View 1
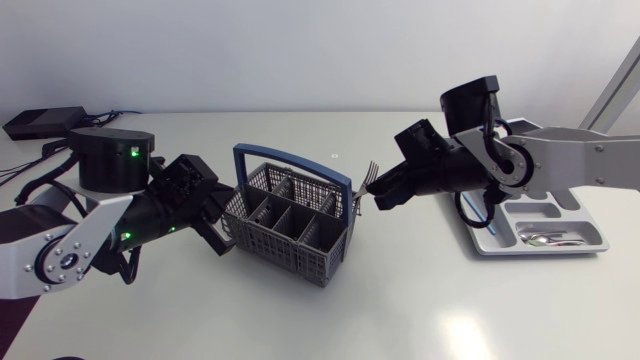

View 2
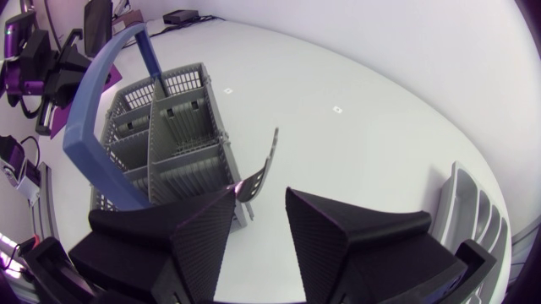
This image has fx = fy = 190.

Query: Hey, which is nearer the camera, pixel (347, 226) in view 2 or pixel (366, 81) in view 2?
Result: pixel (347, 226) in view 2
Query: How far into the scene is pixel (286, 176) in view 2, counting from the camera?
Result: 276 mm
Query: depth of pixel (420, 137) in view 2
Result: 322 mm
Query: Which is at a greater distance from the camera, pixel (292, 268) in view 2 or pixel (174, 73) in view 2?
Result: pixel (174, 73) in view 2
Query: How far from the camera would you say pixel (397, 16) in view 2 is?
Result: 335 mm
